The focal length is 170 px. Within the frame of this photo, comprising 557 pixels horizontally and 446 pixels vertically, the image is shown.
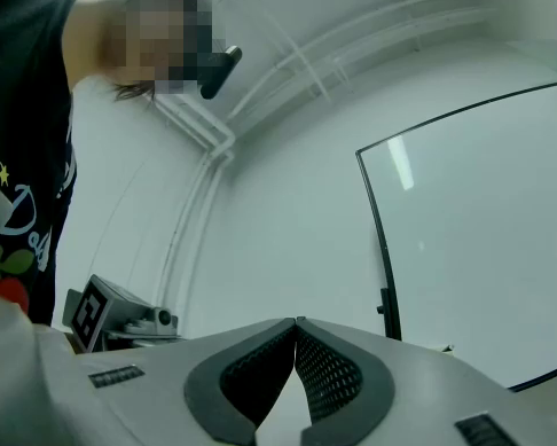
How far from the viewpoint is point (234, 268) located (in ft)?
4.254

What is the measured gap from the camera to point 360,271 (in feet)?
2.360

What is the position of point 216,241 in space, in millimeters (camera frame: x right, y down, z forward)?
(-600, 173, 1640)

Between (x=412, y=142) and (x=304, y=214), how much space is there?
0.721 metres

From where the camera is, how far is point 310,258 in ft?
3.034

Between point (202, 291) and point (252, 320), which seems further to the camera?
point (202, 291)

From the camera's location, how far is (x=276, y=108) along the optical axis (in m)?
1.860

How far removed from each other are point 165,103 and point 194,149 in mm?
562

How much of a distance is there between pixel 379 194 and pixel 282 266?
0.697 metres

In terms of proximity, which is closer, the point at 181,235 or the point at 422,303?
the point at 422,303

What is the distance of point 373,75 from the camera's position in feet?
4.448

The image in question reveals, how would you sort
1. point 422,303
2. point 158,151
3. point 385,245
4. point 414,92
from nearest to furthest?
point 422,303, point 385,245, point 414,92, point 158,151

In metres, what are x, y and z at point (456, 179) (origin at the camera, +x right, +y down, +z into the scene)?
(0.501, -0.129, 0.344)

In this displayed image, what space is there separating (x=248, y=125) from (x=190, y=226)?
1.418m

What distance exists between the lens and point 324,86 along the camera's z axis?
1.655 metres

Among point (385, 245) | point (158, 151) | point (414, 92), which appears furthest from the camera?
point (158, 151)

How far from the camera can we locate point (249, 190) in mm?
1656

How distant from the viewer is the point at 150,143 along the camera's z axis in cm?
137.6

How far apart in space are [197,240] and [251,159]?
1.058 meters

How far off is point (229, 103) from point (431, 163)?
2252mm

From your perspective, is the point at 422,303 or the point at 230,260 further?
the point at 230,260

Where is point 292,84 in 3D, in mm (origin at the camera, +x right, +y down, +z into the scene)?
(124, -1518, 1622)

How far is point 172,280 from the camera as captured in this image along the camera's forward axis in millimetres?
1256
